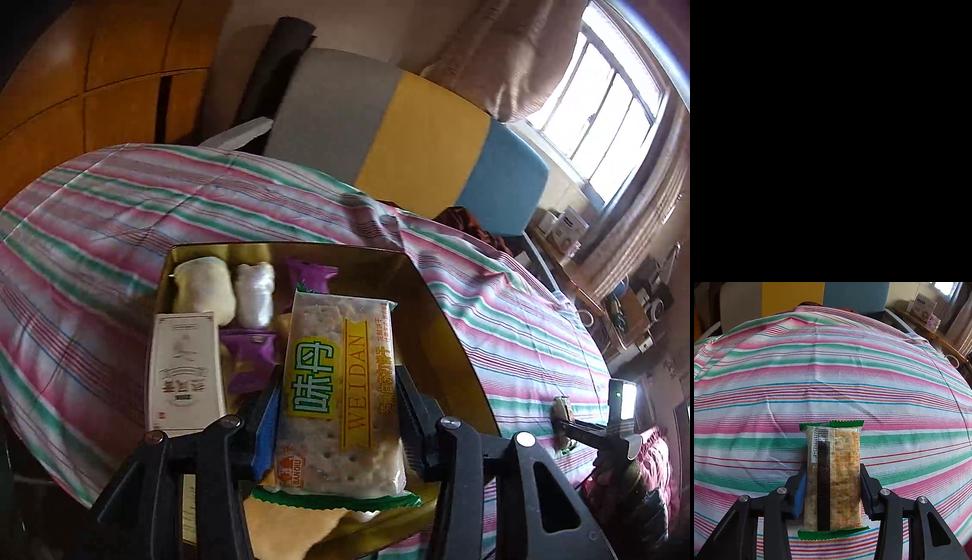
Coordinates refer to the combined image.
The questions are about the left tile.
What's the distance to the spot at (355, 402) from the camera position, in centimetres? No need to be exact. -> Its depth is about 10 cm.
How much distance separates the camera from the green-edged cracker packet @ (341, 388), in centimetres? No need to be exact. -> It's roughly 10 cm from the lens.
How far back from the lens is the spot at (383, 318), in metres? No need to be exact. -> 0.12 m or so.
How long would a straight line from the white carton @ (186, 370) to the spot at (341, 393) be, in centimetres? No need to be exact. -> Roughly 11 cm in a straight line.
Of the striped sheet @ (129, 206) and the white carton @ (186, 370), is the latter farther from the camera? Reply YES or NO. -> NO.
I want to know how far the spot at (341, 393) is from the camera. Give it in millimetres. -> Close to 98 mm.
